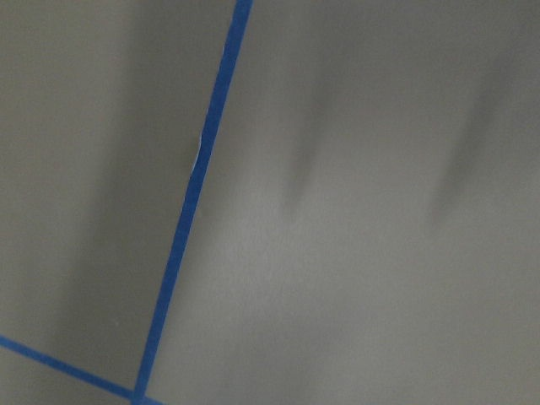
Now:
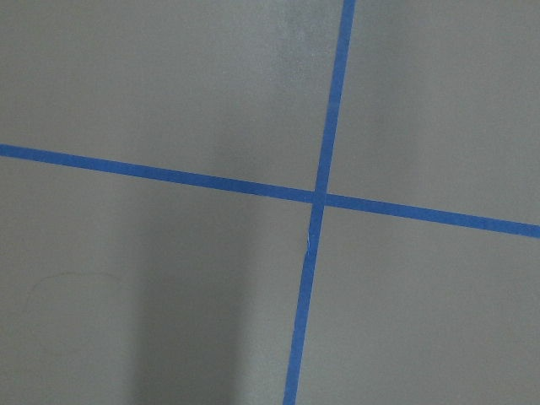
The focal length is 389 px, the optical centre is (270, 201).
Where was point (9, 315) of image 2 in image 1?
out of view
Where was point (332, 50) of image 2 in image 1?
out of view
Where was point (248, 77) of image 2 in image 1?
out of view
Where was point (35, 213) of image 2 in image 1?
out of view
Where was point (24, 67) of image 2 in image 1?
out of view
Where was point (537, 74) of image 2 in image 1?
out of view
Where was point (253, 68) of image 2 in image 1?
out of view
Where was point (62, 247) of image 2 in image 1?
out of view
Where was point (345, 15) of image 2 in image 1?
out of view
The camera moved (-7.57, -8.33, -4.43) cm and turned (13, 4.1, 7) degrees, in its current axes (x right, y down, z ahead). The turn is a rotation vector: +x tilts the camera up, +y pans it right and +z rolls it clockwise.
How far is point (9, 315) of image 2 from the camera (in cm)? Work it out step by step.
Same point in image 1: out of view, so can't triangulate
Estimated depth: about 33.2 cm
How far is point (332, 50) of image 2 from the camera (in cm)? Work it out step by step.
Same point in image 1: out of view, so can't triangulate
Estimated depth: about 33.4 cm
